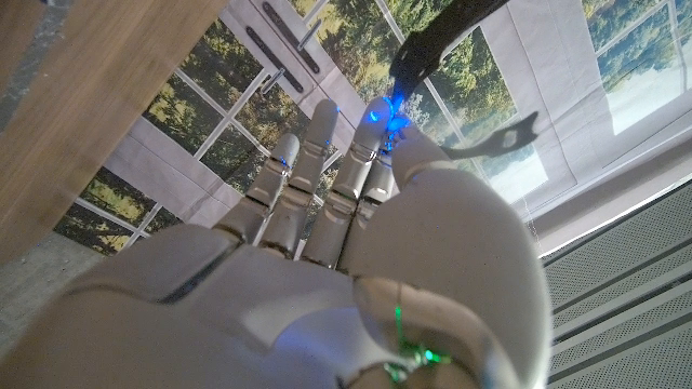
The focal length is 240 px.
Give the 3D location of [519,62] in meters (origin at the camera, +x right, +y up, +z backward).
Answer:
(0.319, 0.246, -0.456)

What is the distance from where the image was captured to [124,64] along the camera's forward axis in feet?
0.947

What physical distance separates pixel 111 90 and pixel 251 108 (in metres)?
0.198

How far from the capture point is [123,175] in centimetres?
51.2

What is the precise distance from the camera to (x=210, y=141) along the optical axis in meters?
0.490

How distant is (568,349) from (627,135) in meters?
0.870

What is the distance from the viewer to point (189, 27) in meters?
0.347

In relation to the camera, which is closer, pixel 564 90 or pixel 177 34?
pixel 177 34

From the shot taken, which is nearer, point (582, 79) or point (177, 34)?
point (177, 34)

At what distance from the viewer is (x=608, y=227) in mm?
1146

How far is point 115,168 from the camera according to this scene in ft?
1.647

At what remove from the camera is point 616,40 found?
1.466 ft

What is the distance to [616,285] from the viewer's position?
1010mm

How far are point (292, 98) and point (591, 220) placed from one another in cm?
76.9

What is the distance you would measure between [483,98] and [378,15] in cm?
25.3

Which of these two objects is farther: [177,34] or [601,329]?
[601,329]

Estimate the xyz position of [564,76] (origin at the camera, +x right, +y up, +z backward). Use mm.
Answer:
(418, 229, -471)

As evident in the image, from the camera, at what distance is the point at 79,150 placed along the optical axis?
1.184ft

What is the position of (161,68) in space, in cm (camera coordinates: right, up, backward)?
(-29.1, 19.2, -37.2)

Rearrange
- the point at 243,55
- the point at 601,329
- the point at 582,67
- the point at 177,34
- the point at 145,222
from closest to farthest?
the point at 177,34, the point at 243,55, the point at 582,67, the point at 145,222, the point at 601,329

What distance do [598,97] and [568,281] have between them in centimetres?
96.6

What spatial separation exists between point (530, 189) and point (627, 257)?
91.0cm

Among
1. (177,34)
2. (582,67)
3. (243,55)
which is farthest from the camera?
(582,67)
